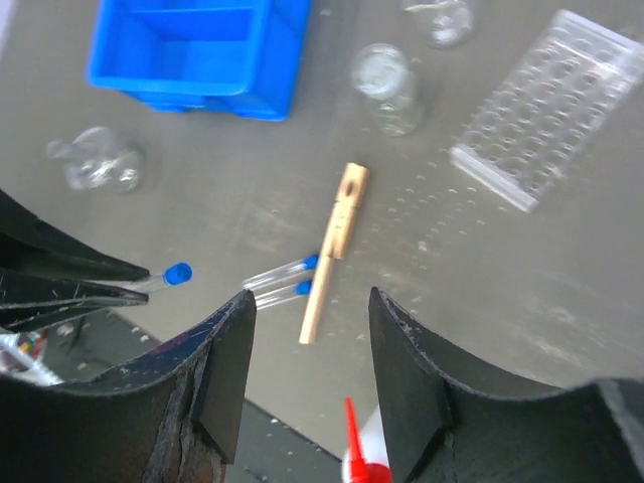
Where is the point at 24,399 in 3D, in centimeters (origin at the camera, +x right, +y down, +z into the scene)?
(-2.7, 1.4, 3.6)

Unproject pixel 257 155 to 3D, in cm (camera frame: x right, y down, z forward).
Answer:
(-6.9, -9.6, 42.3)

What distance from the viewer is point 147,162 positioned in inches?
18.79

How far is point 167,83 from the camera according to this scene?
0.367m

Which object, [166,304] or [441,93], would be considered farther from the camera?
[166,304]

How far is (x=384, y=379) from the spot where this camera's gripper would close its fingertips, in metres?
0.047

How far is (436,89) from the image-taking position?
14.18 inches

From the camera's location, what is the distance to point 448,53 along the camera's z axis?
35.8 centimetres

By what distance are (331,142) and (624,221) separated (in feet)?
0.843

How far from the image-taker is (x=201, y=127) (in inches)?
17.79

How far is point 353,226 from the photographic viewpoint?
38.0 cm

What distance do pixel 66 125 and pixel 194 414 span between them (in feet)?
1.956

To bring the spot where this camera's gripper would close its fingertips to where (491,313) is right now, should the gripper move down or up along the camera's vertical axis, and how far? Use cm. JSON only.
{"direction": "down", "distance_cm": 3.8}

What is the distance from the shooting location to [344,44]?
0.395 meters

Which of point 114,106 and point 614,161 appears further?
point 114,106

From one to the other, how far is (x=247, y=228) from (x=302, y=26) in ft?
0.712

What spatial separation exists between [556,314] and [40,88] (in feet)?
2.296

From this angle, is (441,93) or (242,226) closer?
(441,93)

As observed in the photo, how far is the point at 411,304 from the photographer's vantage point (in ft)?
1.168

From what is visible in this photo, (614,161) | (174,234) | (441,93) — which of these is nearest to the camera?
(614,161)

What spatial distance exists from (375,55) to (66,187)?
17.88 inches

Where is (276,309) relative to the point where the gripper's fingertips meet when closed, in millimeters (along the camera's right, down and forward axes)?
(-43, 46, 254)

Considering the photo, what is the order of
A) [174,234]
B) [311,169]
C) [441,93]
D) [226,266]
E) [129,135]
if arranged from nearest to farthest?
[441,93], [311,169], [226,266], [174,234], [129,135]

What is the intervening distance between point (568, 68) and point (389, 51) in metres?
0.144

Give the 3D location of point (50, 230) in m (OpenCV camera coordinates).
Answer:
(-0.154, -0.008, 0.222)

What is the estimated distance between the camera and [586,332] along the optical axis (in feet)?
1.005

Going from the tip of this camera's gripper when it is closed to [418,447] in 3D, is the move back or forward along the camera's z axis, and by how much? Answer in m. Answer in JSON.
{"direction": "back", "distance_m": 0.072}
